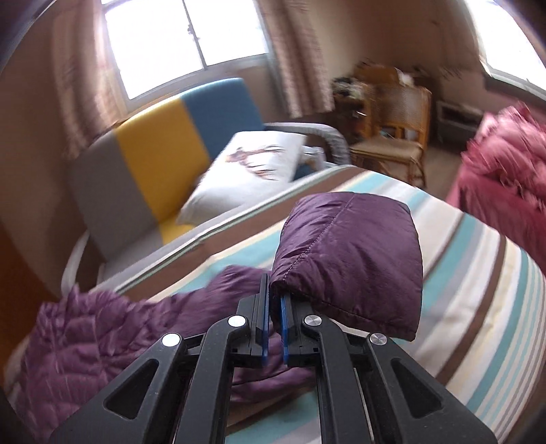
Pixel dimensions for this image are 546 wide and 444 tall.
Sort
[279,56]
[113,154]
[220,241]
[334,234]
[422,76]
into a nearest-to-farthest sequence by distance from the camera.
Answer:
[334,234], [220,241], [113,154], [279,56], [422,76]

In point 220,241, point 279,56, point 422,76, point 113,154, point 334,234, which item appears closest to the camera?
point 334,234

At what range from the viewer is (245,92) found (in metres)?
0.98

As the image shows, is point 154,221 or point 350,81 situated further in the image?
point 350,81

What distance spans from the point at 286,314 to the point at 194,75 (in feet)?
4.83

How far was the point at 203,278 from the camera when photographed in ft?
0.88

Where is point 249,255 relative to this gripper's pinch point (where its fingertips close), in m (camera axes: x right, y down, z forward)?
(-0.033, 0.002, 0.152)

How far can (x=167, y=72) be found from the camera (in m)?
0.94

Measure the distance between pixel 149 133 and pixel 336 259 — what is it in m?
1.04

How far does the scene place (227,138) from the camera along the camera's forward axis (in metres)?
0.99

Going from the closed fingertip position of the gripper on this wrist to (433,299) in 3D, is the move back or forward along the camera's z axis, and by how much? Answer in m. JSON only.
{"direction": "forward", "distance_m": 0.029}

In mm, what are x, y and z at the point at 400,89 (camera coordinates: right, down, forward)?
(727, -780, 834)

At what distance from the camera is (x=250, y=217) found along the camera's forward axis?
1.159ft

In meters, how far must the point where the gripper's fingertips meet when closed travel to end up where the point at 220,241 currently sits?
0.21

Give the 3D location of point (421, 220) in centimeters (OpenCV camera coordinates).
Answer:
(21.5, -1.0, 24.8)

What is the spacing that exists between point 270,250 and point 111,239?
966 millimetres

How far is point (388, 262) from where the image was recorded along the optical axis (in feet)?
0.33

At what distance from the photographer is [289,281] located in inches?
3.71

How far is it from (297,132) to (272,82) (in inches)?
27.08

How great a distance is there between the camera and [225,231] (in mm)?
337

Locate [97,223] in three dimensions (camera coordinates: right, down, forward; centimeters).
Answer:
(-86.9, -1.6, 76.4)

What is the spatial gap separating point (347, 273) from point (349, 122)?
1585 millimetres

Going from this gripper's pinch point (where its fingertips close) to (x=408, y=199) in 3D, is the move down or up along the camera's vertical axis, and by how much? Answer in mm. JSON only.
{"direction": "up", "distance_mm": 81}

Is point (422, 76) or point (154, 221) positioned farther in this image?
point (422, 76)

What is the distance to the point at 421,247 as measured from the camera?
21.3 cm

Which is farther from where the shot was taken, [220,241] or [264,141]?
[264,141]

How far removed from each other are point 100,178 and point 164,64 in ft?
2.73
